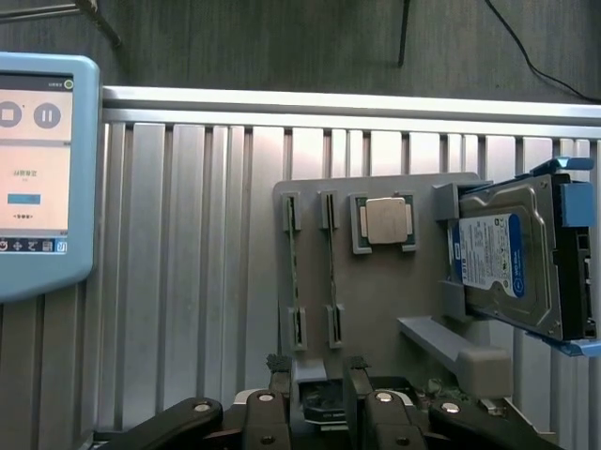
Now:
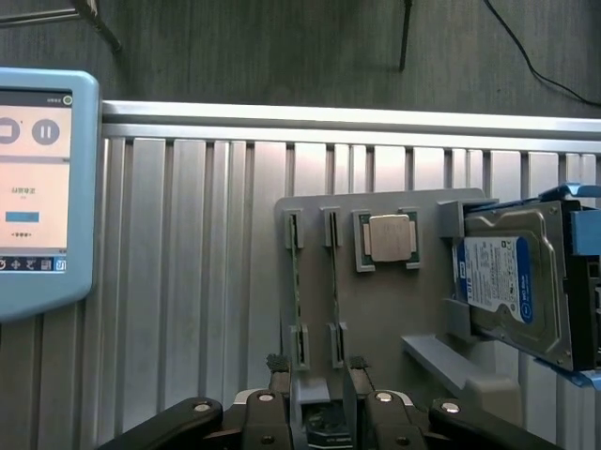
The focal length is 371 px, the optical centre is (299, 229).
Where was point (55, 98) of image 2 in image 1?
[57, 83]
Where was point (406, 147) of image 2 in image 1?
[402, 132]
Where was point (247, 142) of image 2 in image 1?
[245, 127]
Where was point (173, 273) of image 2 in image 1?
[172, 255]
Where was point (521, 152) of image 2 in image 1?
[516, 137]
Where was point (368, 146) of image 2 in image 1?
[365, 131]
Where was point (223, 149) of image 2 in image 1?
[221, 134]
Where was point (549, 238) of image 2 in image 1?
[540, 212]
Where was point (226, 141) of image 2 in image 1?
[225, 126]
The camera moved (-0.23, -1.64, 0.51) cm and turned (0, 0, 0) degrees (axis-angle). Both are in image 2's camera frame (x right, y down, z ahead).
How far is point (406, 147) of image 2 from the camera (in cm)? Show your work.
Match in image 1: (402, 132)
Lens distortion: small
Corrected for the turn = (402, 132) rotated by (0, 0, 0) degrees = (402, 132)
Disparity in y = 132 - 147 = -15 px
Pixels from centre = 132 - 229 = -97 px
Depth = (focal length * move down - pixels from centre * move ahead) / disparity = (371 * (-1.64) - (-97) * 0.51) / (-15) = (-608.44 - (-49.47)) / (-15) = -558.97 / (-15) = 37.3 cm
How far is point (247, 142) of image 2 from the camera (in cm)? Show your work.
Match in image 1: (245, 127)
Lens distortion: small
Corrected for the turn = (245, 127) rotated by (0, 0, 0) degrees = (245, 127)
Disparity in y = 127 - 142 = -15 px
Pixels from centre = 127 - 229 = -102 px
Depth = (focal length * move down - pixels from centre * move ahead) / disparity = (371 * (-1.64) - (-102) * 0.51) / (-15) = (-608.44 - (-52.02)) / (-15) = -556.42 / (-15) = 37.1 cm
